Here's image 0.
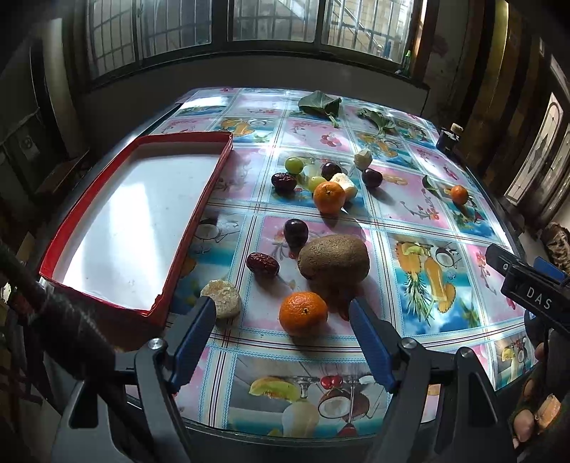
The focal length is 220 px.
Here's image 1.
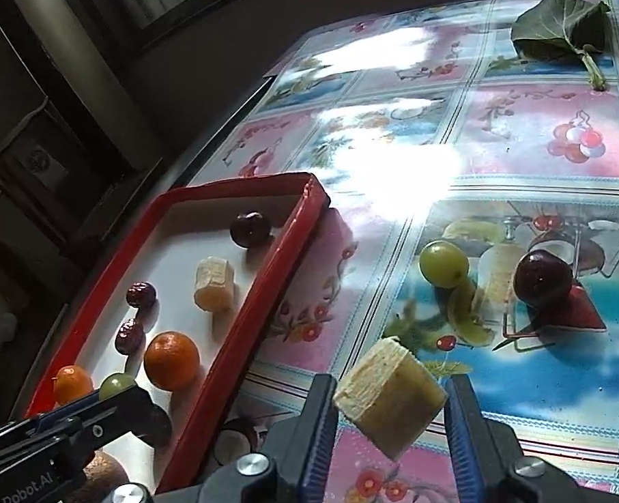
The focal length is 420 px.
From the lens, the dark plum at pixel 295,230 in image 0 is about 20.7 centimeters away.
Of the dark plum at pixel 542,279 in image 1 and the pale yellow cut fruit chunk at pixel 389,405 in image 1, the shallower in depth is the pale yellow cut fruit chunk.
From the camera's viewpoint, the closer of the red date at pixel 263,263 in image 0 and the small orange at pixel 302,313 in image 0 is the small orange.
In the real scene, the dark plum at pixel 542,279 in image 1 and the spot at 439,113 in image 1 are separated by 20.7 centimeters, point to point.
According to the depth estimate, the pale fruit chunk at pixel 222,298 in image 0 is 16.2 centimeters from the camera.
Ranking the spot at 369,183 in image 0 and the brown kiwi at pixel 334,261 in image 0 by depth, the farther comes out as the spot at 369,183 in image 0.
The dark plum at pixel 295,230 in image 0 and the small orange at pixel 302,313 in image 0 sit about 8.5 centimeters from each other.
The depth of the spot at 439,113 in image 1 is 32.5 centimeters.
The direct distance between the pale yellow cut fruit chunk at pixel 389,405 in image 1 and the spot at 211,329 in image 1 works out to 19.0 centimeters.
